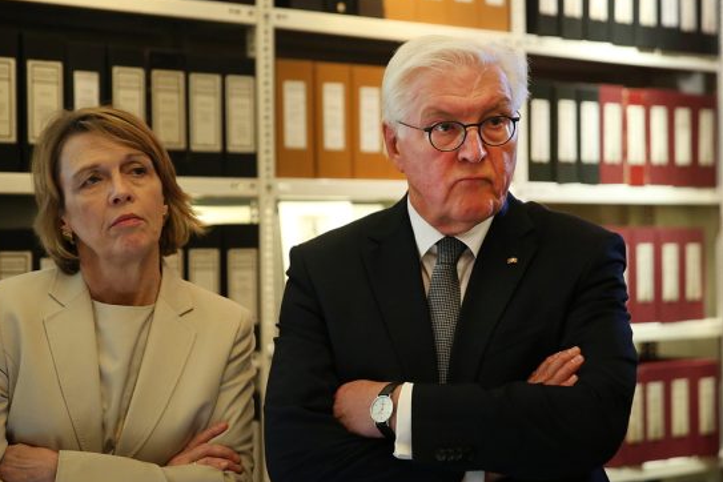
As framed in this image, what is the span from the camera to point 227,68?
3.25 m

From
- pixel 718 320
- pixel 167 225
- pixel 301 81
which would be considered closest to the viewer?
pixel 167 225

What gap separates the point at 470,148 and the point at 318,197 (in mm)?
1393

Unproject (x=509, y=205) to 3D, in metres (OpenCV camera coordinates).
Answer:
(0.26, -0.06, 2.15)

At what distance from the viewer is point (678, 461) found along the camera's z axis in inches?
166

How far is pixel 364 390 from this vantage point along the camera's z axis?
1.99m

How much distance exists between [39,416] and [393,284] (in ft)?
2.12

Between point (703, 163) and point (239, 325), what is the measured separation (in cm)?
248

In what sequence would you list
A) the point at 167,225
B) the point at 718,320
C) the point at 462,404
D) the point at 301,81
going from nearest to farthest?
the point at 462,404 → the point at 167,225 → the point at 301,81 → the point at 718,320

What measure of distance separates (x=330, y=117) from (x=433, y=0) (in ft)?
1.68

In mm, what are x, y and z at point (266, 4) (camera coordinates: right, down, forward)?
(-255, -639, 3313)

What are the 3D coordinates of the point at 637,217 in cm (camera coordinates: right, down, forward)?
(102, -9, 454)

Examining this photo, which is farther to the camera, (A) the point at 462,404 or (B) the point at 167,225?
(B) the point at 167,225

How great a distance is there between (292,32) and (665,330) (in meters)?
1.58

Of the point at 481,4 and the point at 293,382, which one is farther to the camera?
the point at 481,4

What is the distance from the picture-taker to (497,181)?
6.79 feet

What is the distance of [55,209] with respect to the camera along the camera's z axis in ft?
7.35

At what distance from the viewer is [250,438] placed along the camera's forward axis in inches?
88.1

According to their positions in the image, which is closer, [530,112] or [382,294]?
[382,294]

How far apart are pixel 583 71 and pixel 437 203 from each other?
2540 millimetres

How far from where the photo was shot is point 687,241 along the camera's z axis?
4.24 meters

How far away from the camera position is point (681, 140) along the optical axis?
4.21 meters

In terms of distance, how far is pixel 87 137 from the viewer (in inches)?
87.2
